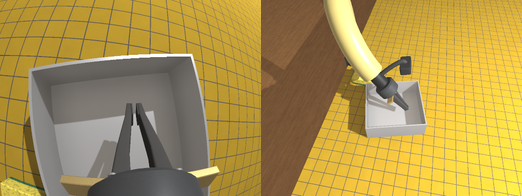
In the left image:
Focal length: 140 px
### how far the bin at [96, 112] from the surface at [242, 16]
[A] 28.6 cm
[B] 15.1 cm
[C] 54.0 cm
[C]

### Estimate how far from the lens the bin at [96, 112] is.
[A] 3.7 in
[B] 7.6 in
[B]

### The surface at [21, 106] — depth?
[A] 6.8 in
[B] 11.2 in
[A]

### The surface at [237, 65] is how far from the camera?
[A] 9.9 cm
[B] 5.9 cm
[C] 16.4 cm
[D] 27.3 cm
[D]

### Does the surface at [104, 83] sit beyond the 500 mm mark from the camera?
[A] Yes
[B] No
[B]

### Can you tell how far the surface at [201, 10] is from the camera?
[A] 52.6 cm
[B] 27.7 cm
[B]

